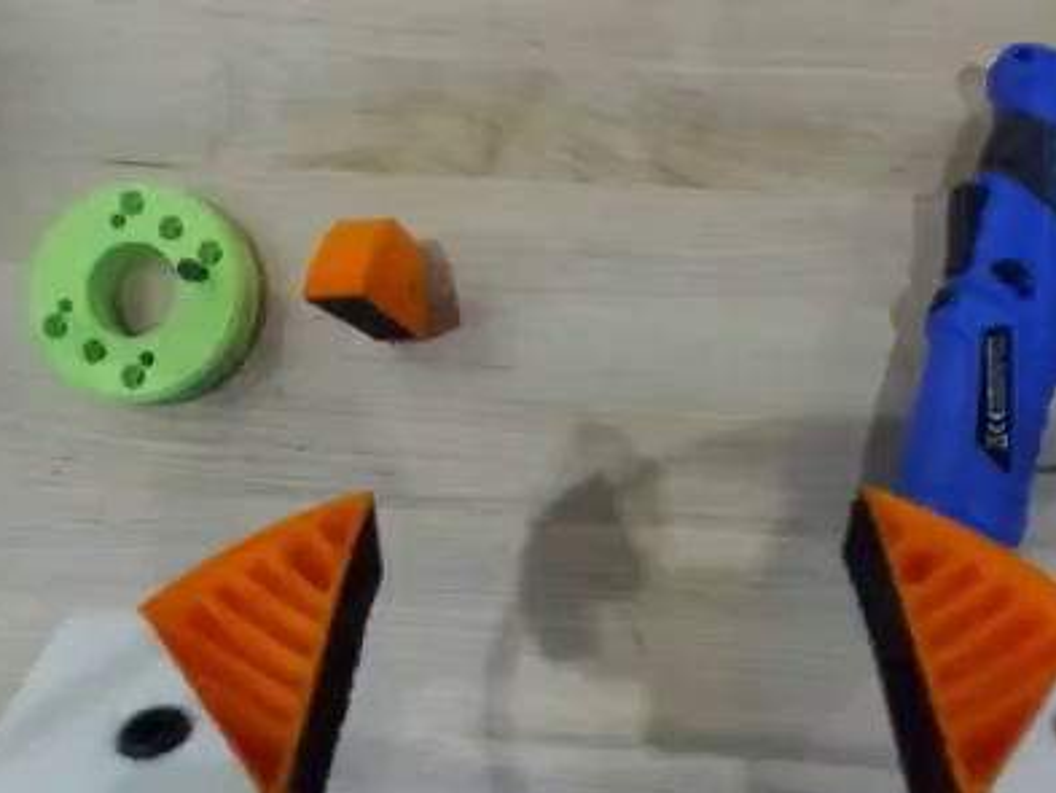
Question: Looking at the picture, what's the actual width of the green disc at <138, 224>? In centimeters, please. Digits only.
Answer: 9.0

Question: Looking at this photo, what's the depth of the green disc at <138, 224>? In centimeters, please. Digits only.
Answer: 39.0

